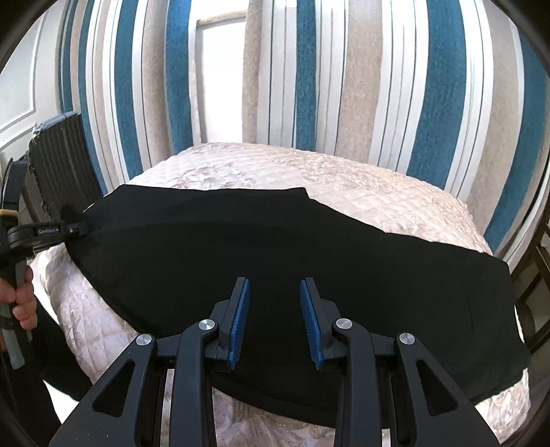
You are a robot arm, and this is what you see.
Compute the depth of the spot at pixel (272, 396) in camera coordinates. 0.097 m
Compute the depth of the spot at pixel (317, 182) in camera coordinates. 0.325 m
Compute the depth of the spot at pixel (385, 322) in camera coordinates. 0.130 m
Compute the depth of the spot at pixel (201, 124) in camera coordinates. 0.677 m
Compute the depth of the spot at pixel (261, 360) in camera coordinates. 0.114 m
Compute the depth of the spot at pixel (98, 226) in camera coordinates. 0.215 m
